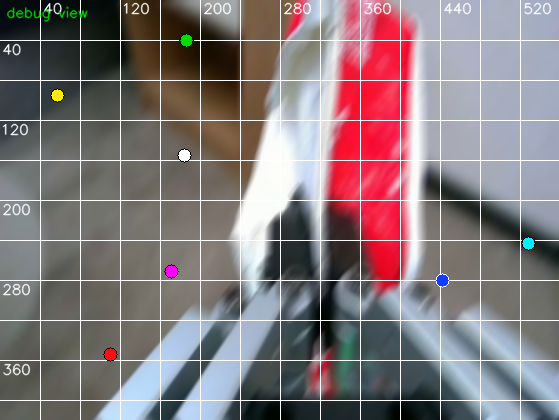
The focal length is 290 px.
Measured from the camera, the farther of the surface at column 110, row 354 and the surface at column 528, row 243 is the surface at column 528, row 243.
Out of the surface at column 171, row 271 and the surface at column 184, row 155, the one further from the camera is the surface at column 184, row 155.
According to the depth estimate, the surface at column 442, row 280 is 604 millimetres from the camera.
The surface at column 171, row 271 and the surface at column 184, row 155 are 266 millimetres apart.
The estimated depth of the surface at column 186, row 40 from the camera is 870 millimetres.
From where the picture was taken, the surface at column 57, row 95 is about 789 millimetres away.
